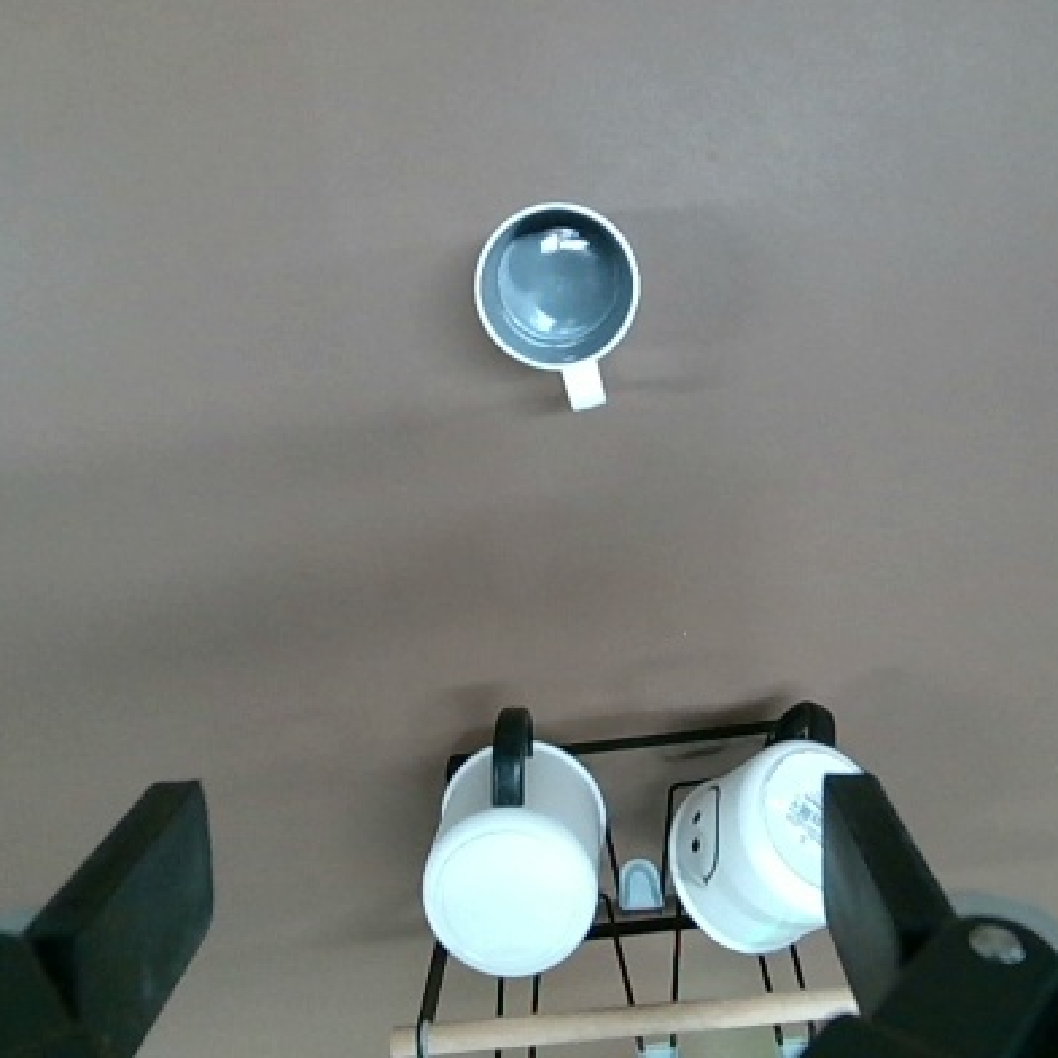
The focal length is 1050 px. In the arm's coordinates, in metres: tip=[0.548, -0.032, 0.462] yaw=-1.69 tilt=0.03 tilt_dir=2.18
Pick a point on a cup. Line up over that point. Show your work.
Cup: pixel (558, 270)
Going straight down, the gripper lands at: (577, 410)
Error right in the picture ≈ -0.008 m
Error up in the picture ≈ 0.083 m
Picture right, in the arm's axes = (cos(yaw), sin(yaw)) = (cos(-1.69), sin(-1.69)) = (-0.119, -0.993)
Picture up, in the arm's axes = (-sin(yaw), cos(yaw)) = (0.993, -0.119)
Move = error right × picture right + error up × picture up = -0.008 × (-0.119, -0.993) + 0.083 × (0.993, -0.119) = (0.083, -0.002) m
Goal = tip + move = (0.548, -0.032) + (0.083, -0.002) = (0.631, -0.034) m
Distance to move = √(0.083² + (-0.002)²) = 0.083 m
Already lined up (within 0.02 m)? 0.083 ≥ 0.02, so no
